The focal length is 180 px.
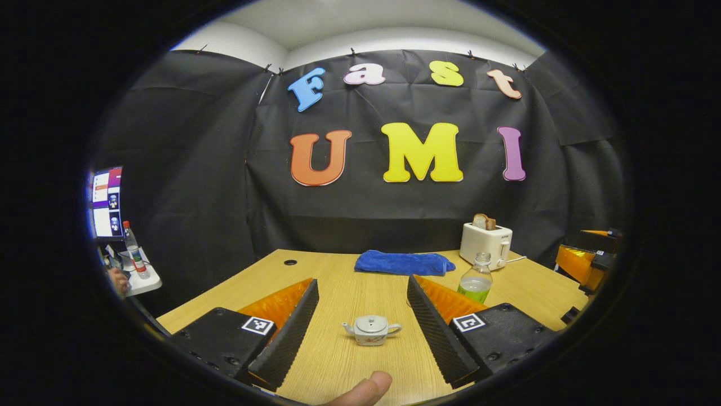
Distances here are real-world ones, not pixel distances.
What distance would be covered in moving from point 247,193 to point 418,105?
3.124 feet

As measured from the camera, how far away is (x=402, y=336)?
0.790 ft

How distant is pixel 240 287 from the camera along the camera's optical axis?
38.5 cm

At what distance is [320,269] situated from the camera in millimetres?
573

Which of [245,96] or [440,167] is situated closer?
[440,167]

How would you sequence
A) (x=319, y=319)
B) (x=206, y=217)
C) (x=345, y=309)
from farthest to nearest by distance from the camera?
1. (x=206, y=217)
2. (x=345, y=309)
3. (x=319, y=319)

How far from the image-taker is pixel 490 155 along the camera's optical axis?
583 millimetres

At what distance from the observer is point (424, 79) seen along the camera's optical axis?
2.109 ft

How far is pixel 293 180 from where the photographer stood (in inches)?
30.27

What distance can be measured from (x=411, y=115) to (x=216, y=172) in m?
0.934

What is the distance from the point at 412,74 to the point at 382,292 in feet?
3.556

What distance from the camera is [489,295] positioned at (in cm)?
31.2

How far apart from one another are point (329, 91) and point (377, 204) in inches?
28.59

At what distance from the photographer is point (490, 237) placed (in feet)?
1.401

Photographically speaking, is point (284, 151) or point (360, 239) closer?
point (360, 239)

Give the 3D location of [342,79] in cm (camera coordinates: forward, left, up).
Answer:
(74.3, 8.7, 78.0)

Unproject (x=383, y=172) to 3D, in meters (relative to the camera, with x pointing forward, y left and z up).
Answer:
(0.691, -0.101, 0.154)

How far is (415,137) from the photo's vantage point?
0.660 meters

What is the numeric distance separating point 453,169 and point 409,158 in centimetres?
18.4

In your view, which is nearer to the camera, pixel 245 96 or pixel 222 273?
pixel 222 273

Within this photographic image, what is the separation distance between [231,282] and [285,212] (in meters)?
0.435

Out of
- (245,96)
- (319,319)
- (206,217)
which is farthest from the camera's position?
(245,96)

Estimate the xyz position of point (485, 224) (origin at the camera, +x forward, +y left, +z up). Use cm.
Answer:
(49.6, -43.1, -6.9)
